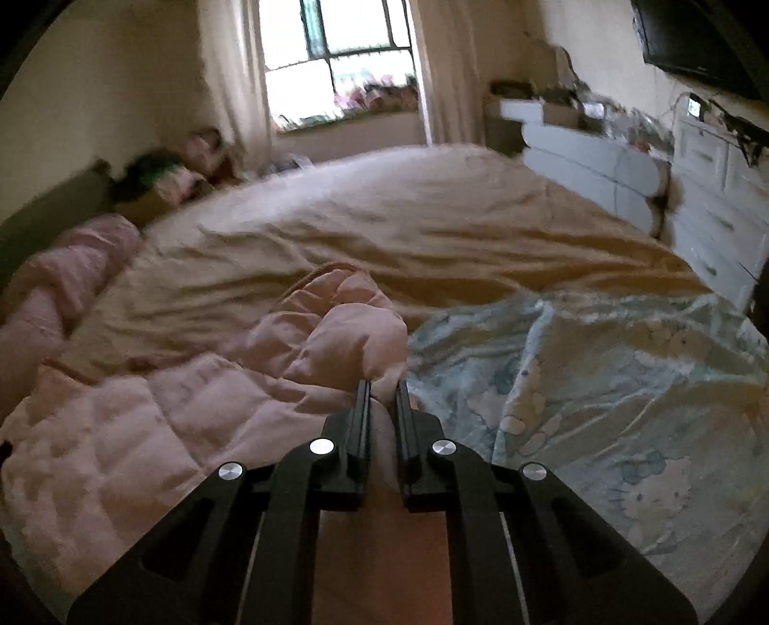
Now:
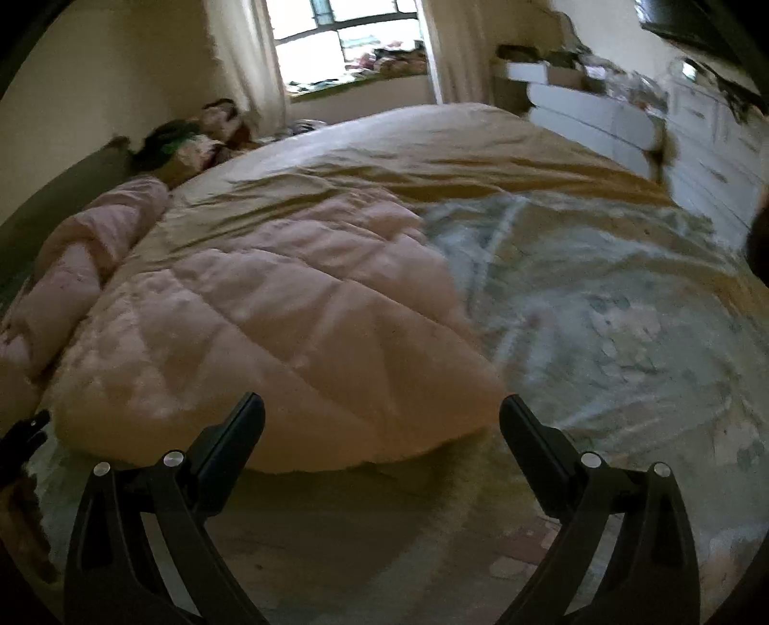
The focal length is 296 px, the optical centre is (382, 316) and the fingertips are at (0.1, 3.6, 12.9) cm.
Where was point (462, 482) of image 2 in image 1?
out of view
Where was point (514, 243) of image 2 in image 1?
[537, 389]
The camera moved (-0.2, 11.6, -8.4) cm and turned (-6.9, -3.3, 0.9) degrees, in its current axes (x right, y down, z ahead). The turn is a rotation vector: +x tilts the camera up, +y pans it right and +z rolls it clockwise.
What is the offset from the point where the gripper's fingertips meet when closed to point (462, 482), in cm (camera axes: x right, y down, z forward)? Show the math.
Same point in image 1: out of view, so can't triangulate
Depth by eye ~ 16.3 cm
Right of the camera ~ 5.2 cm
Down from the camera ~ 10.7 cm
From the fingertips = (right, down, depth) - fingertips = (5.2, 10.7, 16.3) - (0.1, 3.6, 12.9) = (5.1, 7.1, 3.4) cm
If I closed now, would that point be between the fingertips? no
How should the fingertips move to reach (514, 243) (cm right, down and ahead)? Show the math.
Same point in image 1: (537, 389)
Lens distortion: too large to triangulate
Depth by eye ~ 30.6 cm
Right of the camera ~ 15.0 cm
Down from the camera ~ -8.4 cm
From the fingertips = (right, down, depth) - fingertips = (15.0, -8.4, 30.6) - (0.1, 3.6, 12.9) = (14.9, -12.0, 17.7) cm
If I closed now, would that point be between the fingertips? no
